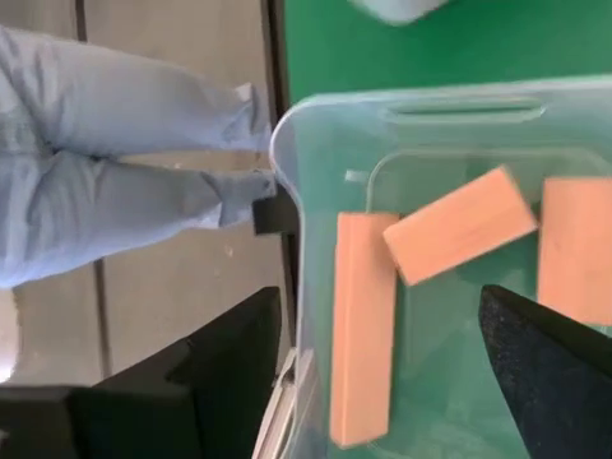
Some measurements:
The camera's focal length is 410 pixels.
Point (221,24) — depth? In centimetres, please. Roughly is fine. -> 134 centimetres.
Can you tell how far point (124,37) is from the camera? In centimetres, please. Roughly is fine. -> 165 centimetres.
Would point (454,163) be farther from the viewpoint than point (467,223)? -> Yes.
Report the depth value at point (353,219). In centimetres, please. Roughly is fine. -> 20 centimetres.
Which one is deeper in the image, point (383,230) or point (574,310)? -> Point (383,230).
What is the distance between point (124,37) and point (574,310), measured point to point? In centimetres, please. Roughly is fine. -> 187 centimetres.
